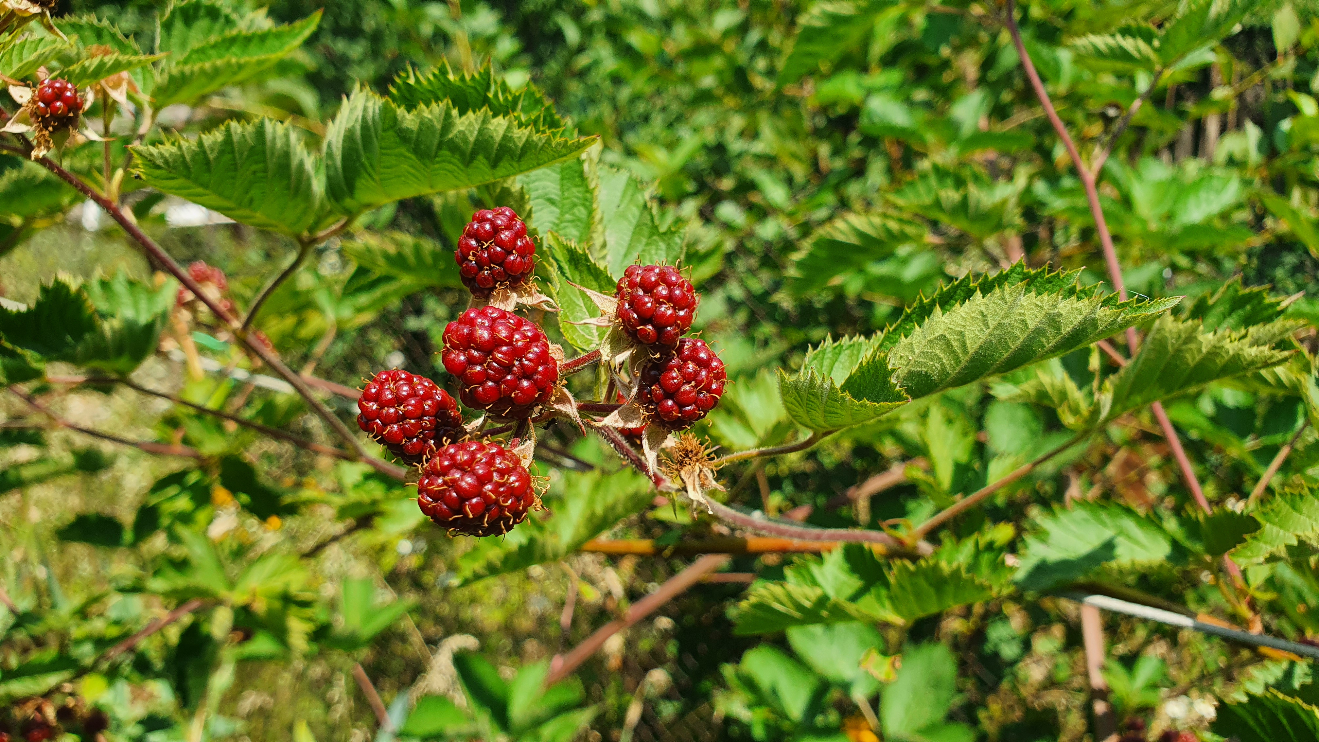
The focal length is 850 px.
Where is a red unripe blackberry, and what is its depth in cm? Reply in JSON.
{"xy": [475, 489], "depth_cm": 11.3}
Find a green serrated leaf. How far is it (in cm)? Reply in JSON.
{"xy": [1003, 334], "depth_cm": 11.6}
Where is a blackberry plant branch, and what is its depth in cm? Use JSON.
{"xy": [209, 303], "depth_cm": 16.2}
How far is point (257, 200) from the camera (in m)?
0.15
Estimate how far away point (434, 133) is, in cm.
13.4
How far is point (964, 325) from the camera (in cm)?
11.7
